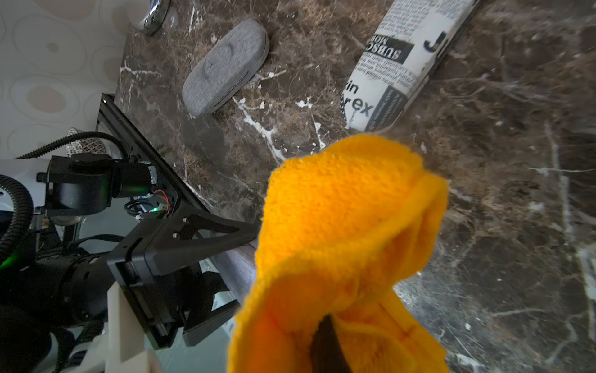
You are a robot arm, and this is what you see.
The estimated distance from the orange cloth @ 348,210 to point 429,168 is 6.5 in.
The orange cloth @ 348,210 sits 3.0 in from the camera.
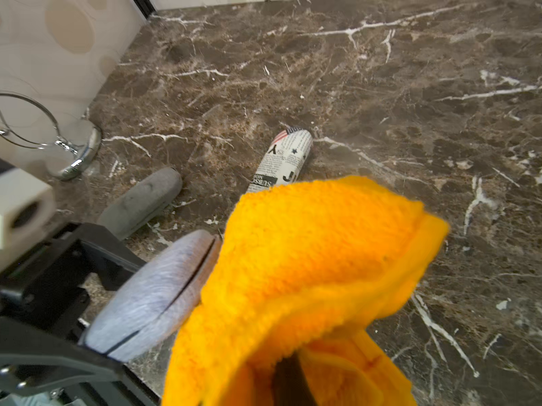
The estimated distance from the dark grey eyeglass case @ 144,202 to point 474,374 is 17.6 in.
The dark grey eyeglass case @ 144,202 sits 14.3 in from the camera.
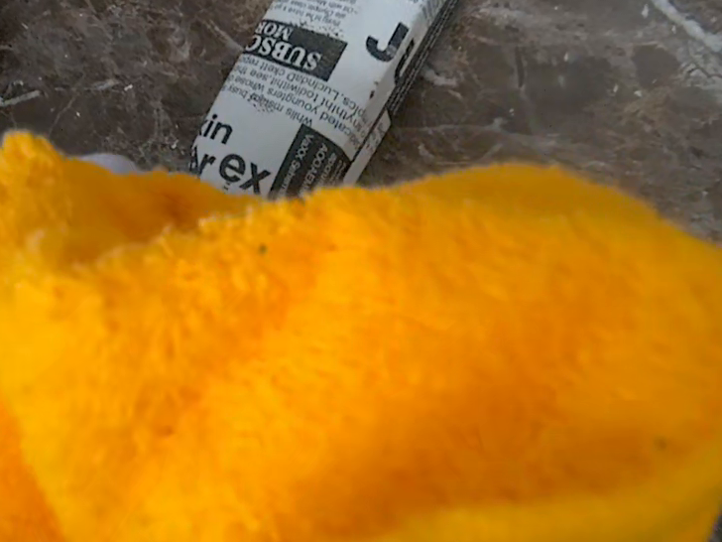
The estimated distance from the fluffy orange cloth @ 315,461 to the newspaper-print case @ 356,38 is 7.9 in.
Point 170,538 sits 2.6 in from the camera.
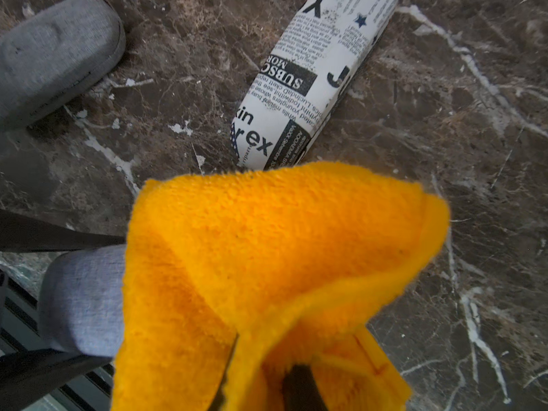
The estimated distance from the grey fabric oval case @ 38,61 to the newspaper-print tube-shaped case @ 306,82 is 8.9 in.
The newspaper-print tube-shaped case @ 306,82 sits 6.2 in from the camera.
